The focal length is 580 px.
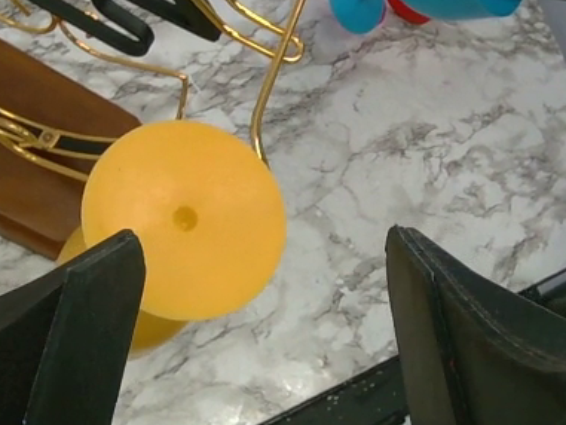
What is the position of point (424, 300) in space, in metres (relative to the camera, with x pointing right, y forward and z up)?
(0.026, 0.110, -0.016)

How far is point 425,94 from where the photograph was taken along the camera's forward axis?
2.198 feet

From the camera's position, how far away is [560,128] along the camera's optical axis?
767 millimetres

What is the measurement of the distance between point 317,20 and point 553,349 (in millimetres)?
601

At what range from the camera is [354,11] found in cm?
59.3

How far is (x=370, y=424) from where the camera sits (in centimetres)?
53.4

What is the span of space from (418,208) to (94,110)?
0.342m

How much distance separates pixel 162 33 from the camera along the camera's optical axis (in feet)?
1.768

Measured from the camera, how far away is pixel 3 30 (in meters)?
0.474

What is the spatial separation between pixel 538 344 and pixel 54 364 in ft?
0.235

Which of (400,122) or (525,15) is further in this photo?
(525,15)

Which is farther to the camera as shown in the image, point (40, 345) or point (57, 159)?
point (57, 159)

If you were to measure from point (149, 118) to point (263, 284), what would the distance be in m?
0.336

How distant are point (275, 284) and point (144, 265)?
0.382 metres

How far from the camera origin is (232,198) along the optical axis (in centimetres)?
22.1

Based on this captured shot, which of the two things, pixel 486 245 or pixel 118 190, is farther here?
pixel 486 245

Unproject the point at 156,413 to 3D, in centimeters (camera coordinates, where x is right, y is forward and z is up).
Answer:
(-9.6, 45.7, -15.3)

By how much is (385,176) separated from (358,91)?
3.85 inches

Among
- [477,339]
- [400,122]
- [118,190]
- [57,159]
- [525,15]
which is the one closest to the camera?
[477,339]

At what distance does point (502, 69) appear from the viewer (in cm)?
74.5

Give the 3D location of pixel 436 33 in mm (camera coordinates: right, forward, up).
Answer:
(190, 705, 222)

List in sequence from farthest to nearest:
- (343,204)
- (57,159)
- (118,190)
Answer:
(343,204) > (57,159) > (118,190)

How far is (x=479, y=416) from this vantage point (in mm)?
81
